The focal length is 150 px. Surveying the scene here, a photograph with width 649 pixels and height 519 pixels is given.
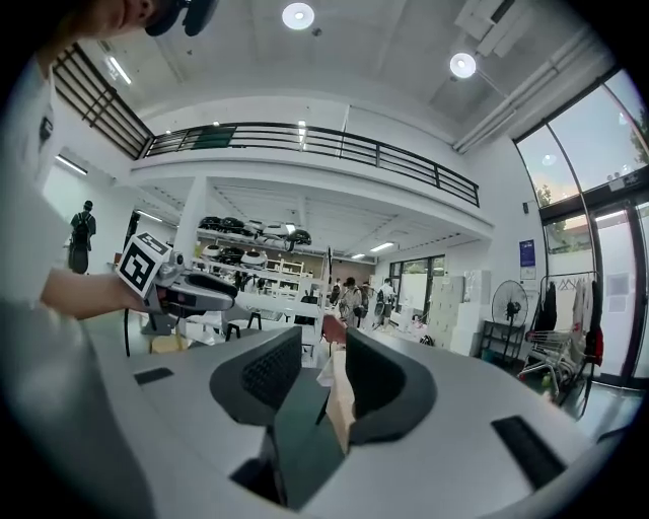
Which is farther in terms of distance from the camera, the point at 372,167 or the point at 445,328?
the point at 445,328

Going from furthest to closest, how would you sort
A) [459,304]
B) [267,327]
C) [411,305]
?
1. [411,305]
2. [459,304]
3. [267,327]

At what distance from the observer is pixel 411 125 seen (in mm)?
2755

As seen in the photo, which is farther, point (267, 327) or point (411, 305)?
point (411, 305)

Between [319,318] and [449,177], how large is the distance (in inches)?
144.79

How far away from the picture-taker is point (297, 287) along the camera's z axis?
24.271ft

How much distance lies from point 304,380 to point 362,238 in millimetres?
4355

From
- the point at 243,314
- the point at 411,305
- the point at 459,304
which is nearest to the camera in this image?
the point at 243,314

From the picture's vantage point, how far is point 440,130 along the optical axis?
258.6 cm

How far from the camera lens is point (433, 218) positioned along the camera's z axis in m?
2.169

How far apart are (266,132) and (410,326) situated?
5794 mm

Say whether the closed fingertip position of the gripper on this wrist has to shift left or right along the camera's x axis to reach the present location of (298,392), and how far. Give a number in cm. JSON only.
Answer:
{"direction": "left", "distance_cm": 21.0}

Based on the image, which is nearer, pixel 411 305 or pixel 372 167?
pixel 372 167

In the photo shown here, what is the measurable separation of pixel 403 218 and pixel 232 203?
379.4cm

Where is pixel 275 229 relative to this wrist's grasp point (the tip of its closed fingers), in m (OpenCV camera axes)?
(-0.646, -0.387, 1.843)

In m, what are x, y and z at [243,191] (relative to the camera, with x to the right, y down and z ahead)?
(-1.587, -1.252, 2.679)

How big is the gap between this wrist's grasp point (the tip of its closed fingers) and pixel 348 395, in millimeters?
679

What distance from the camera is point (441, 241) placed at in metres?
3.714

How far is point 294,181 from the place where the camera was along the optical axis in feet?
6.215

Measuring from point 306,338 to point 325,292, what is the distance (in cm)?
68.4

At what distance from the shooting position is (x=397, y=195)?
6.737 feet

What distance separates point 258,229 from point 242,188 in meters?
1.323

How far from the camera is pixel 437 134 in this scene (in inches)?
107.26

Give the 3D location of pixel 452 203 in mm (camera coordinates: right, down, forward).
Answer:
(2127, -864, 2059)

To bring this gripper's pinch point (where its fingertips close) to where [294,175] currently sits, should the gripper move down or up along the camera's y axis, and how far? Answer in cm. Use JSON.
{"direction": "up", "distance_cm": 111.4}

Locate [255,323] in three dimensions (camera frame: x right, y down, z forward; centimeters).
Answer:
(-93.5, 92.1, 185.1)

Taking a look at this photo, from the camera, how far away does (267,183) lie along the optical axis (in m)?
1.939
